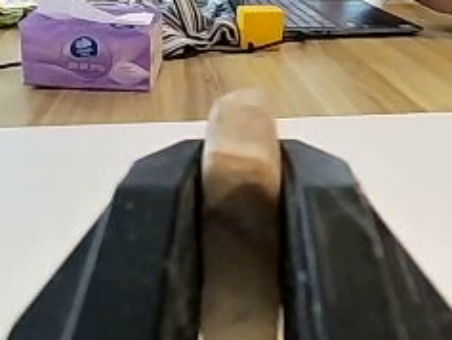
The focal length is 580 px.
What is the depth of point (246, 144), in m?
0.086
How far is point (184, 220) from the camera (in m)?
0.074
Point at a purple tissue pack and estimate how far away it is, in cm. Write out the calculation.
Location: (67, 50)
Endpoints: (21, 48), (161, 48)
Size in the image = 161 − 21 = 140 px
Physical size ≈ 10.8 cm
Distance = focal length × physical size ÷ size in the image = 580 × 10.8 ÷ 140 = 44.7 cm
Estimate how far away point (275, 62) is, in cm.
52.4
